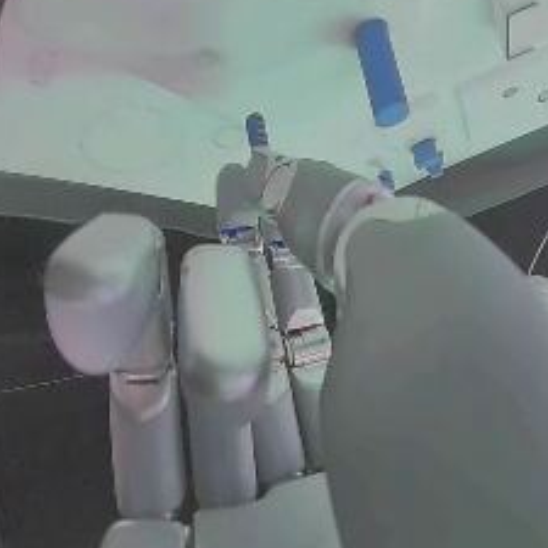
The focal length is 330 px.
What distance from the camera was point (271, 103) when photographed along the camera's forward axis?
187 millimetres

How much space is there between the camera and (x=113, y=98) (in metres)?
0.160

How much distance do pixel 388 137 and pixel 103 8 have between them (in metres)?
0.212

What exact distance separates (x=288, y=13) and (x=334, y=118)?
0.094 metres

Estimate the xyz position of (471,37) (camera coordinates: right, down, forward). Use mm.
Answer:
(107, -113, 147)

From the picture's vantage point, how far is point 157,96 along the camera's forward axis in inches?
6.59

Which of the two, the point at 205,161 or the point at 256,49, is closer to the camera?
the point at 256,49

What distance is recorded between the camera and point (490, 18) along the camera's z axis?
0.132m

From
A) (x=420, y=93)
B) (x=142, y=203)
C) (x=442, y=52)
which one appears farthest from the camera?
(x=142, y=203)

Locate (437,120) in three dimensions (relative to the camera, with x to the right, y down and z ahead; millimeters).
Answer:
(126, -101, 228)

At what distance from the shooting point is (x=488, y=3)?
4.83 inches

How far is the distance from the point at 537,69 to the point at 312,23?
17.3cm

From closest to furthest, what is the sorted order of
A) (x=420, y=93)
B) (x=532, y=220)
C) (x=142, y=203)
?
(x=420, y=93)
(x=142, y=203)
(x=532, y=220)

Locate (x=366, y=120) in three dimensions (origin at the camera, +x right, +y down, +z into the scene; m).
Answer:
(0.064, -0.090, 0.222)

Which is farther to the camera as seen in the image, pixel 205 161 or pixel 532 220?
pixel 532 220

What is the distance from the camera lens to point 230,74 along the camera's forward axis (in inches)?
6.21

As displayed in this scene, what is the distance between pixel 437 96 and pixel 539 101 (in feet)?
0.377

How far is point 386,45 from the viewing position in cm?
12.5

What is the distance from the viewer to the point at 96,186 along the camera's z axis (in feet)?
0.759

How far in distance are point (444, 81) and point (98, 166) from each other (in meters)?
0.237

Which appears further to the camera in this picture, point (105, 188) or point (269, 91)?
point (105, 188)

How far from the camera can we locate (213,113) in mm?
188
